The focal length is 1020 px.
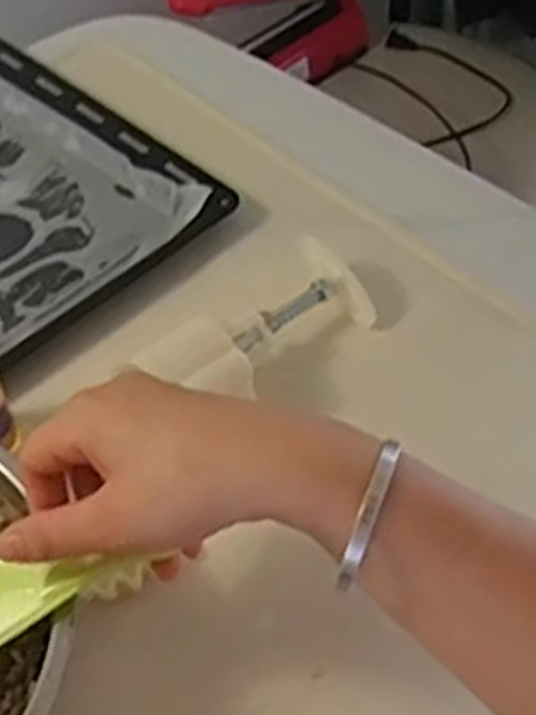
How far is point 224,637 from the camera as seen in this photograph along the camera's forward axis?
1.585ft

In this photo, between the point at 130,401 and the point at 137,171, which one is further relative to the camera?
the point at 137,171

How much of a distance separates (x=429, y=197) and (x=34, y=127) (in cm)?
29.2

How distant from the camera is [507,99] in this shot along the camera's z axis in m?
1.174

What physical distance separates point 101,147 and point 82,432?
1.152 ft

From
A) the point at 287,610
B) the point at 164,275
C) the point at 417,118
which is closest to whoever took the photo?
the point at 287,610

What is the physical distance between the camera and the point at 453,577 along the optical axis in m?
0.367

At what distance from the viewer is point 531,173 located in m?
1.184

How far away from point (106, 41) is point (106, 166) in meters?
0.150

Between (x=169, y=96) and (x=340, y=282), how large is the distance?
25.8 centimetres

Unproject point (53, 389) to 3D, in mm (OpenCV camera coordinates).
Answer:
(-132, 19, 636)

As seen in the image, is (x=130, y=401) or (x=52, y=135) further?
(x=52, y=135)

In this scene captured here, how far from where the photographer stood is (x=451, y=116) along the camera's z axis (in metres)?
1.094

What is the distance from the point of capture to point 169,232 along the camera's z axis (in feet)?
2.099

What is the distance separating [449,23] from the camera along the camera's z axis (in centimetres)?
131.4

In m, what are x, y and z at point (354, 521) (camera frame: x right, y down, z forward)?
(0.031, 0.058, 0.369)

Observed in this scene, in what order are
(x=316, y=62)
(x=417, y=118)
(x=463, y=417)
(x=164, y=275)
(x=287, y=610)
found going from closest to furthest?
1. (x=287, y=610)
2. (x=463, y=417)
3. (x=164, y=275)
4. (x=417, y=118)
5. (x=316, y=62)

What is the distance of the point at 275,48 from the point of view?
4.153 ft

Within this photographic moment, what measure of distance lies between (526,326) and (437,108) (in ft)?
1.915

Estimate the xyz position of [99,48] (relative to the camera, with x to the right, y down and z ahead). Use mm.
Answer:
(-132, -243, 792)

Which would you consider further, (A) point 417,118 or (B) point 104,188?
(A) point 417,118

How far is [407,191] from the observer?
66.3 centimetres

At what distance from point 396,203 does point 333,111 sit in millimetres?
106
